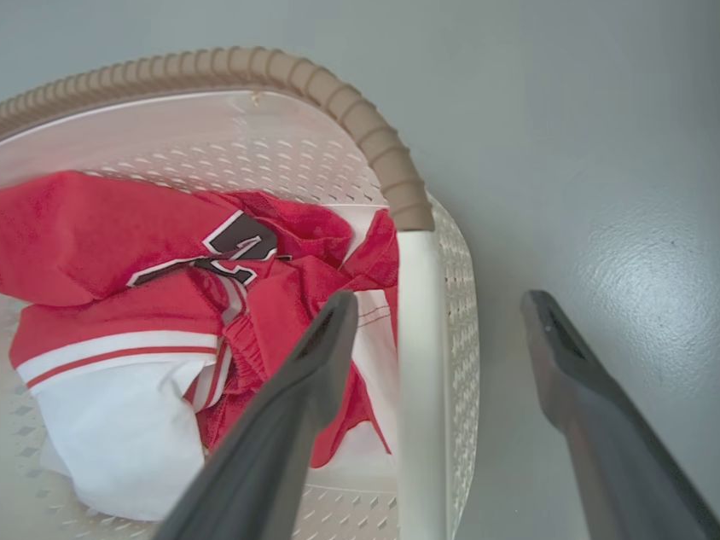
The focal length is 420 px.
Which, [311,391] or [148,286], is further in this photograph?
[148,286]

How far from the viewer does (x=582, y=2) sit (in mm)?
203

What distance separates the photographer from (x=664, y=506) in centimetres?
5.2

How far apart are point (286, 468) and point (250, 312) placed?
15.4cm

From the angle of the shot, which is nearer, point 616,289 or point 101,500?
point 616,289

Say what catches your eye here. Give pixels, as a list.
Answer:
- handle (409,201)

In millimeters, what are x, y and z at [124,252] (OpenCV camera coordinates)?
(-110, -8, 215)

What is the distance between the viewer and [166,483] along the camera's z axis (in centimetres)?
24.1

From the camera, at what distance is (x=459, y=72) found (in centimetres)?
23.6

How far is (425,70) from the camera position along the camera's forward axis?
0.806 feet

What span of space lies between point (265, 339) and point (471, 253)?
0.118 metres

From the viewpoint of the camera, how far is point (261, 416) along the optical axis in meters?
0.073

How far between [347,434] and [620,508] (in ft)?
0.664

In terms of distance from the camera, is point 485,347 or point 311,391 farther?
point 485,347

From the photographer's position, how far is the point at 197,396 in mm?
233

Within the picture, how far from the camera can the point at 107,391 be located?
0.741ft

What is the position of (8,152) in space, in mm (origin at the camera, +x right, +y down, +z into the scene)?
(-142, -48, 187)
